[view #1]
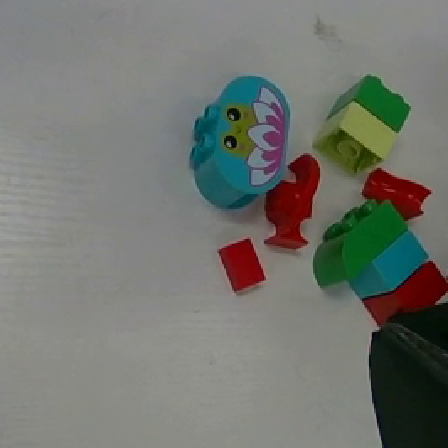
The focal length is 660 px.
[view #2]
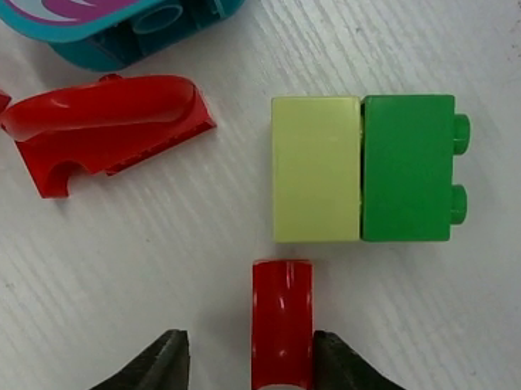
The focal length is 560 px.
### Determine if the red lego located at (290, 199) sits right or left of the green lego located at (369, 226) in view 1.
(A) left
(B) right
A

